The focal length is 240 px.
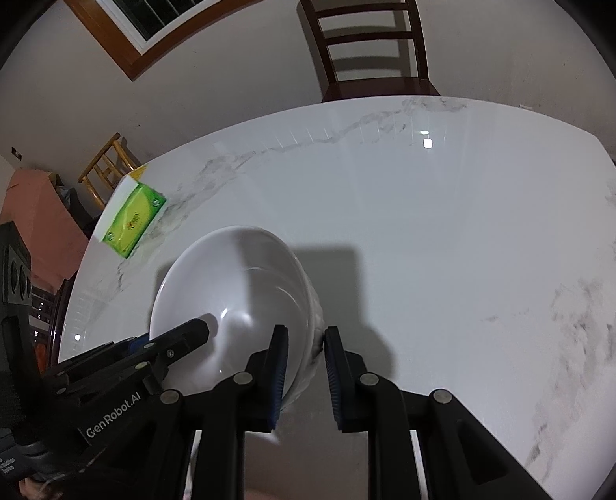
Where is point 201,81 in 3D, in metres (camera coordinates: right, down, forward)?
(-0.453, -0.744, 0.791)

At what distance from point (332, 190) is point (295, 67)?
2.663 ft

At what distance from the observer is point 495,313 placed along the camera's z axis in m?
0.152

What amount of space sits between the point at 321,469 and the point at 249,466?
0.069m

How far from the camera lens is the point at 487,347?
14.2 centimetres

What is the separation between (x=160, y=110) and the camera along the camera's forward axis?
90.1cm

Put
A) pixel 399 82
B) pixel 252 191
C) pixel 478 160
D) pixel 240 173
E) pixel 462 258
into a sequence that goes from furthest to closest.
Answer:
1. pixel 399 82
2. pixel 240 173
3. pixel 252 191
4. pixel 478 160
5. pixel 462 258

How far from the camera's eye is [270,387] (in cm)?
7.1

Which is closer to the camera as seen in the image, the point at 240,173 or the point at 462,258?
the point at 462,258

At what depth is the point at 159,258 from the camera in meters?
0.319

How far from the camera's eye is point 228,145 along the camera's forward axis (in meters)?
0.399

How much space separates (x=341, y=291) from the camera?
20.8cm

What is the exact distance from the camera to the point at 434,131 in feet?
0.867

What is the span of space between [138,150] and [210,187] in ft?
4.192

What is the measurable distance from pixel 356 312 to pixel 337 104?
341 mm

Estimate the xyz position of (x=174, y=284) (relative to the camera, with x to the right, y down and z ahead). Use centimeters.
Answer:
(-9.3, 2.2, 14.9)

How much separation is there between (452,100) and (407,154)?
17.7 cm

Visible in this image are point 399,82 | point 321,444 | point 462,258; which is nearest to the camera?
point 321,444

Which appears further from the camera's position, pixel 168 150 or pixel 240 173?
pixel 168 150

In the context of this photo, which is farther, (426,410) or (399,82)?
(399,82)

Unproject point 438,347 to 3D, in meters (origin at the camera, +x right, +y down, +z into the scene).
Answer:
(0.103, 0.075, 0.158)

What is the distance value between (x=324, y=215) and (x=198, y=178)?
0.261 metres

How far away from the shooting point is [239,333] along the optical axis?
17.0 cm
